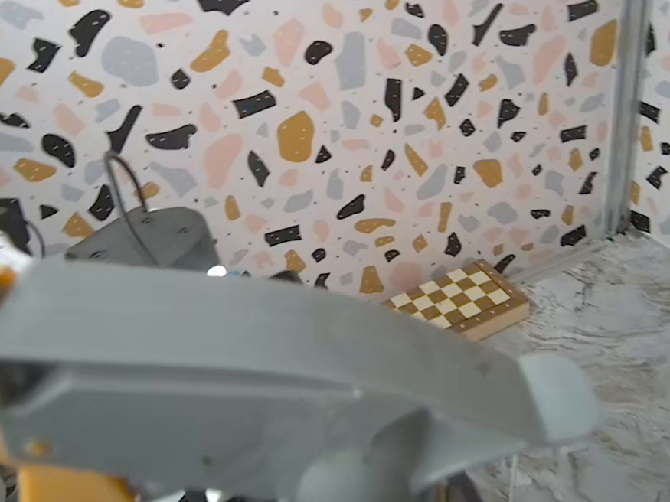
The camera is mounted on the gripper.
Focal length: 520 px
**Question:** What distance is point (413, 388) from the camera at?
**Answer:** Point (413, 388) lies at roughly 0.068 m from the camera.

**Question:** What distance is point (454, 143) from the camera at?
**Answer:** Point (454, 143) lies at roughly 0.769 m from the camera.

**Question:** What distance is point (639, 324) from the camera at?
**Answer:** Point (639, 324) lies at roughly 0.711 m from the camera.

**Question:** What distance is point (645, 138) from the camera at?
**Answer:** Point (645, 138) lies at roughly 0.809 m from the camera.

**Question:** What distance is point (655, 355) from the camera at?
**Answer:** Point (655, 355) lies at roughly 0.666 m from the camera.

**Question:** What distance is point (586, 177) from the camera at?
**Answer:** Point (586, 177) lies at roughly 0.869 m from the camera.

